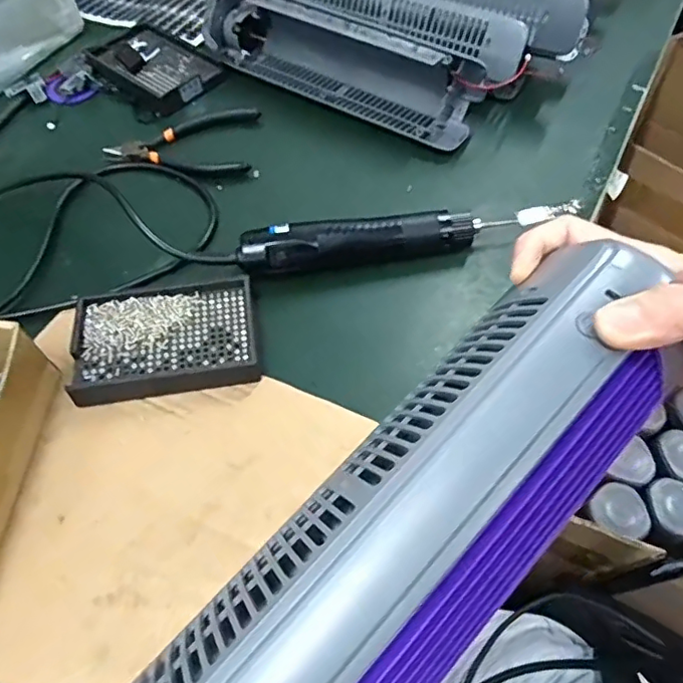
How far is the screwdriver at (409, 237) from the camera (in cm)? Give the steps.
Edges: (238, 247), (578, 211)
Actual span parallel to the image plane ≈ 28.9 cm
Span in pixels = sqrt((578 - 238)^2 + (247 - 211)^2) = 342 px
Focal length ≈ 570 px
Depth = focal length * actual span / span in pixels = 570 * 28.9 / 342 = 48.2 cm
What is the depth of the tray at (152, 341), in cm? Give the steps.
Edges: (69, 353), (257, 326)
Actual span parallel to the image plane ≈ 14.6 cm
Span in pixels = sqrt((257 - 69)^2 + (353 - 326)^2) = 190 px
Depth = focal length * actual span / span in pixels = 570 * 14.6 / 190 = 43.8 cm
